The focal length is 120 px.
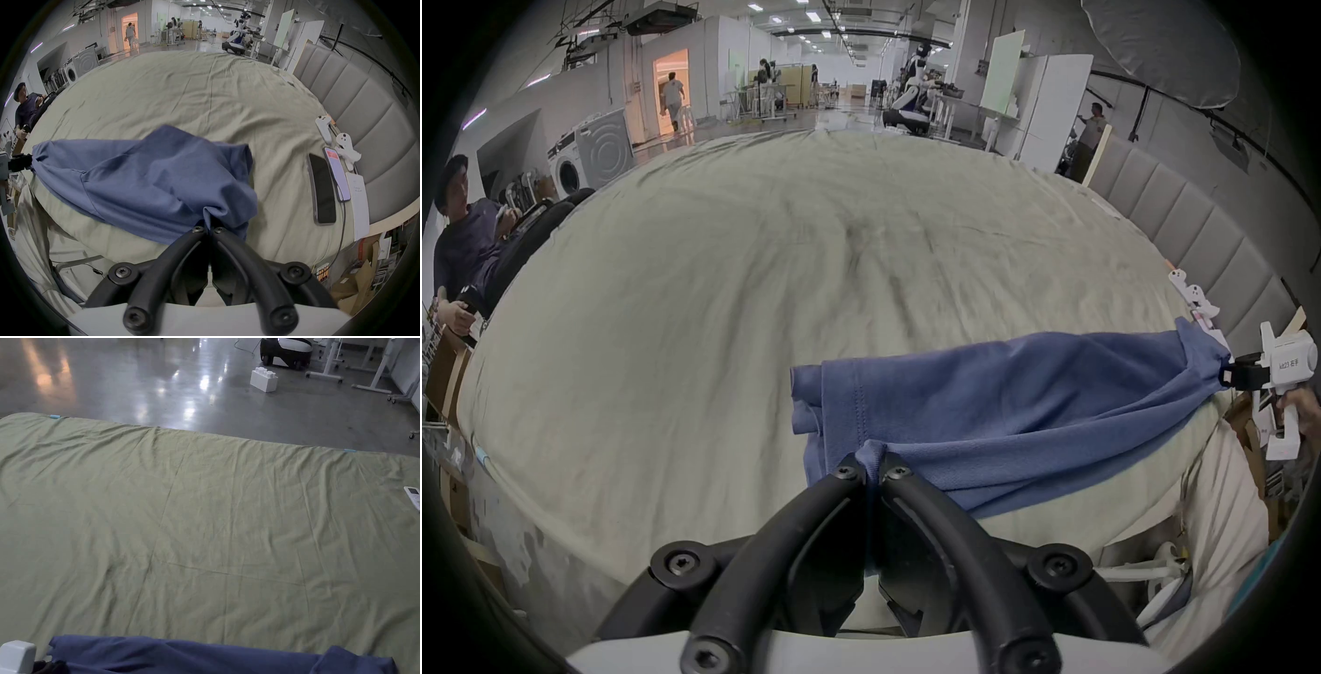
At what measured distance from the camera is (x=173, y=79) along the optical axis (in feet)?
1.089

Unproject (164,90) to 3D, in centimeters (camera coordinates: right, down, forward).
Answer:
(-13.0, -22.4, 29.4)

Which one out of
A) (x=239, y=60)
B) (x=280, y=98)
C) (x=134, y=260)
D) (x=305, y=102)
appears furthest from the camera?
(x=239, y=60)

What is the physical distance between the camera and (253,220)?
161 mm

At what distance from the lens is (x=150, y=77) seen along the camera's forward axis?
0.337m

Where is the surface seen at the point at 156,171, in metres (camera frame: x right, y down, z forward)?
(-0.069, 0.005, 0.151)

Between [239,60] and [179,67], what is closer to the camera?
[179,67]

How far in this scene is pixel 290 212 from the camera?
17.0 centimetres

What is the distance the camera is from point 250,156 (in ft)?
0.651

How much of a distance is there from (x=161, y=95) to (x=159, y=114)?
0.282ft

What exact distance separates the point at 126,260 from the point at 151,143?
0.570 ft

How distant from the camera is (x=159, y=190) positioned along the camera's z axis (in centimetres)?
14.1

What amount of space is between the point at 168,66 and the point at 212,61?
226 mm

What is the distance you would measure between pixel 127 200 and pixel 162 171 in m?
0.060

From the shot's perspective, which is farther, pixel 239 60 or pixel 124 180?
pixel 239 60

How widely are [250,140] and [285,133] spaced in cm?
11.2

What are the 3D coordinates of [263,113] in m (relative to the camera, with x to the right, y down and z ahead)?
(0.139, -0.142, 0.283)

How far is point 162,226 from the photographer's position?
131 millimetres

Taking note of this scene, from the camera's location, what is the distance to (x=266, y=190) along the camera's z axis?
0.603ft

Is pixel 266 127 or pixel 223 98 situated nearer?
pixel 266 127

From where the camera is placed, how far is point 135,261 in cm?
11.3

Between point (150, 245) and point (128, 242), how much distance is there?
0.034 meters

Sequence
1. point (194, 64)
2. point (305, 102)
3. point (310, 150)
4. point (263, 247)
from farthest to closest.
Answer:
point (194, 64) > point (305, 102) > point (310, 150) > point (263, 247)
